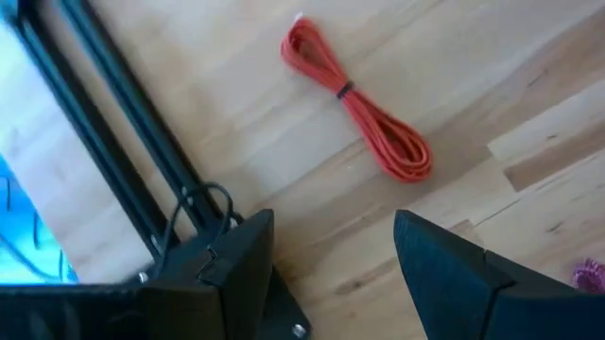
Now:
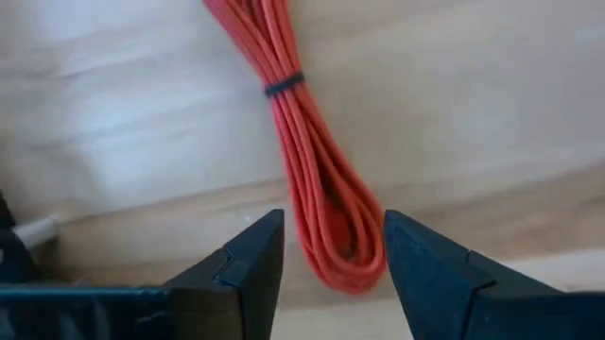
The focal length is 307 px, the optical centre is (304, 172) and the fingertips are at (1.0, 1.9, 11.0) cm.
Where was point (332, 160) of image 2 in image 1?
[384, 115]
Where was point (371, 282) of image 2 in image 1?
[427, 169]
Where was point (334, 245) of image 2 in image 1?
[399, 156]
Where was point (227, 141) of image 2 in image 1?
[326, 129]
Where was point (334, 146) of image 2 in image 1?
[384, 111]
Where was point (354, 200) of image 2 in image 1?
[403, 133]
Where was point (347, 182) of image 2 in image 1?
[396, 123]
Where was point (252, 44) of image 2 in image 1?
[321, 77]
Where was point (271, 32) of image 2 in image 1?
[330, 65]
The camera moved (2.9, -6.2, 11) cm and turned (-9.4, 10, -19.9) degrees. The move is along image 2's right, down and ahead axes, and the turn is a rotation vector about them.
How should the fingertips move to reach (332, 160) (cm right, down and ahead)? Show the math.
Match in image 1: (384, 115)
Lens distortion: small
With the camera's turn undone = (384, 115) rotated by (9.4, -10, 19.9) degrees = (355, 87)
Shift in y = 87 - 160 = -73 px
Pixels from centre = 87 - 172 = -85 px
Depth = (focal length × move down - pixels from centre × move ahead) / shift = (307 × (-6.2) - (-85) × 11) / (-73) = (-1903.4 - (-935)) / (-73) = -968.4 / (-73) = 13.3 cm
Right of the camera = (x - centre x) × depth / focal length = (332 - 304) × 13.3 / 307 = 1.2 cm
Down from the camera = (y - centre y) × depth / focal length = (160 - 172) × 13.3 / 307 = -0.5 cm
From the fingertips = (right, down, depth) - fingertips = (1.2, -0.5, 13.3) - (1.0, 1.9, 11.0) = (0.2, -2.4, 2.3) cm
Between the fingers? no
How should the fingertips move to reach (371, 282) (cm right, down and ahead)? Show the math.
Match in image 1: (427, 169)
Lens distortion: small
With the camera's turn undone = (427, 169) rotated by (9.4, -10, 19.9) degrees = (372, 152)
Shift in y = 152 - 282 = -130 px
Pixels from centre = 152 - 172 = -20 px
Depth = (focal length × move down - pixels from centre × move ahead) / shift = (307 × (-6.2) - (-20) × 11) / (-130) = (-1903.4 - (-220)) / (-130) = -1683.4 / (-130) = 12.9 cm
Right of the camera = (x - centre x) × depth / focal length = (371 - 304) × 12.9 / 307 = 2.8 cm
Down from the camera = (y - centre y) × depth / focal length = (282 - 172) × 12.9 / 307 = 4.6 cm
From the fingertips = (right, down, depth) - fingertips = (2.8, 4.6, 12.9) - (1.0, 1.9, 11.0) = (1.8, 2.7, 1.9) cm
Between the fingers? no
